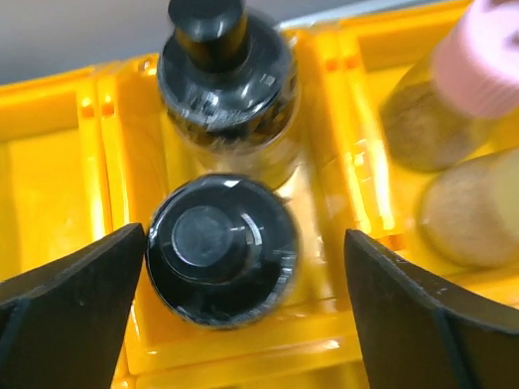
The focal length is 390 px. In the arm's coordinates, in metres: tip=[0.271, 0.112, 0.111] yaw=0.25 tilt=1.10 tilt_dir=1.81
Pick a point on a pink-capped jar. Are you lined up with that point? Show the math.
Pink-capped jar: pixel (513, 43)
Going straight down, the gripper lands at: (244, 236)
Offset right in the picture ≈ 0.106 m
Offset up in the picture ≈ 0.076 m
Picture right, in the arm's axes = (cos(yaw), sin(yaw)) = (cos(0.25), sin(0.25)) = (0.969, 0.247)
Picture up, in the arm's axes = (-sin(yaw), cos(yaw)) = (-0.247, 0.969)
Move = offset right · picture right + offset up · picture up = 0.106 · (0.969, 0.247) + 0.076 · (-0.247, 0.969) = (0.084, 0.100) m
New position = tip + move = (0.271, 0.112) + (0.084, 0.100) = (0.355, 0.212) m
Length of the move = √(0.084² + 0.100²) = 0.131 m
Lined up (within 0.02 m)? 0.131 ≥ 0.02, so no
